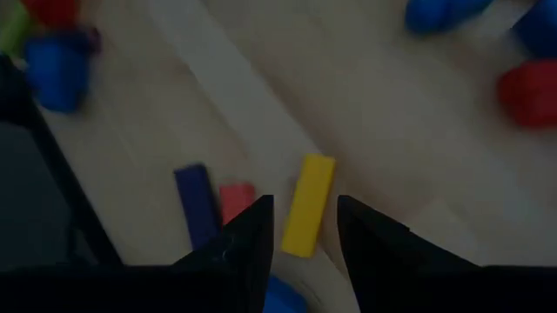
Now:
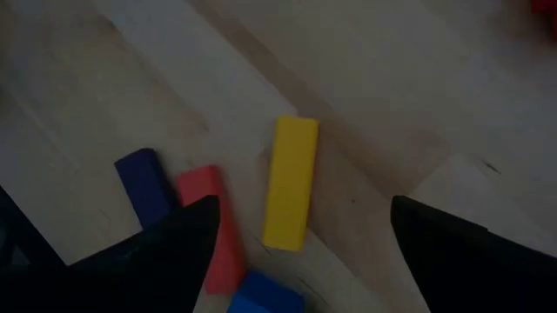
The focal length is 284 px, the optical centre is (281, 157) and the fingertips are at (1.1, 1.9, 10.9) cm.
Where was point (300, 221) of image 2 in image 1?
[312, 235]
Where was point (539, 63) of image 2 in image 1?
[504, 139]
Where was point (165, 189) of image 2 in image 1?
[210, 198]
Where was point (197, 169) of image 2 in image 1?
[236, 184]
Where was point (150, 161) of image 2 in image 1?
[200, 174]
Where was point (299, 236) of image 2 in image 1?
[311, 247]
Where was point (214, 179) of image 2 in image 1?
[248, 194]
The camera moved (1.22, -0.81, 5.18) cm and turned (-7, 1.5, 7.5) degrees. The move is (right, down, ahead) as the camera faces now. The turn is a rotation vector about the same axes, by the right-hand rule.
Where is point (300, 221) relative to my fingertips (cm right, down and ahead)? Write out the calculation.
Match in image 1: (312, 235)
Lens distortion: small
With the camera's turn undone = (312, 235) rotated by (7, -1.5, -7.5) degrees = (311, 195)
Disparity in y = 195 − 221 = -26 px
Pixels from centre = 195 − 157 = 38 px
Depth = (focal length × move down − pixels from centre × move ahead) / disparity = (284 × (-0.81) − 38 × 5.18) / (-26) = (-230.04 − 196.84) / (-26) = -426.88 / (-26) = 16.4 cm
Right of the camera = (x − centre x) × depth / focal length = (300 − 281) × 16.4 / 284 = 1.1 cm
Down from the camera = (y − centre y) × depth / focal length = (221 − 157) × 16.4 / 284 = 3.7 cm
Offset = (right, down, depth) − fingertips = (1.1, 3.7, 16.4) − (1.1, 1.9, 10.9) = (0.0, 1.8, 5.5) cm
Is that point where the fingertips would close? no
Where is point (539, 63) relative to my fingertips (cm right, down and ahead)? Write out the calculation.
Match in image 1: (504, 139)
Lens distortion: small
With the camera's turn undone = (504, 139) rotated by (7, -1.5, -7.5) degrees = (490, 76)
Disparity in x = 490 − 539 = -49 px
Pixels from centre = 490 − 281 = 209 px
Depth = (focal length × move right − pixels from centre × move ahead) / disparity = (284 × 1.22 − 209 × 5.18) / (-49) = (346.48 − 1082.62) / (-49) = -736.14 / (-49) = 15.0 cm
Right of the camera ≈ 13.8 cm
Down from the camera ≈ -5.1 cm
Offset = (right, down, depth) − fingertips = (13.8, -5.1, 15.0) − (1.1, 1.9, 10.9) = (12.7, -7.0, 4.1) cm
Is that point where the fingertips would close? no
